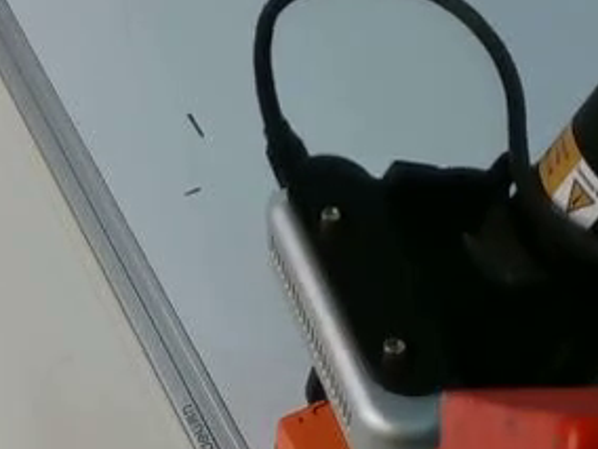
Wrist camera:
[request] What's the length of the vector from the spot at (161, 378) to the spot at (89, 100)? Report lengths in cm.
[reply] Best guess: 14.9 cm.
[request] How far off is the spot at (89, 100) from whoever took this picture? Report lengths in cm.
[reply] About 58.1 cm from the camera.
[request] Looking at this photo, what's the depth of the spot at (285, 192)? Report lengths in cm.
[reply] Roughly 35.0 cm from the viewpoint.
